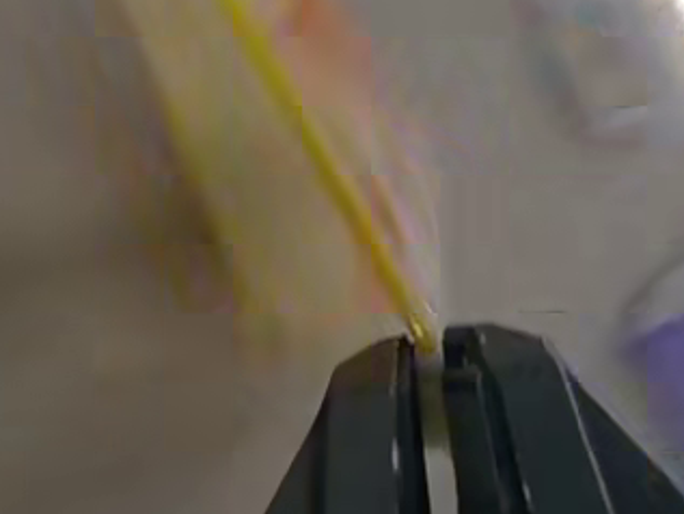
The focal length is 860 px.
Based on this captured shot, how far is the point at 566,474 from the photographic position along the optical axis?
6.8 centimetres

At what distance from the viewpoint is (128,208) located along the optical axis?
0.185 m

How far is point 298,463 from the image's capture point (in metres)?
0.076

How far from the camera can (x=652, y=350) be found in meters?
0.327

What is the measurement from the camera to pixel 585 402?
3.01 inches

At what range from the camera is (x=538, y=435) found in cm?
7.2

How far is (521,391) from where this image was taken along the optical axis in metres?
0.077

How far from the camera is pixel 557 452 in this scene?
0.070 metres

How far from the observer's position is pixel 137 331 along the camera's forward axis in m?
0.172
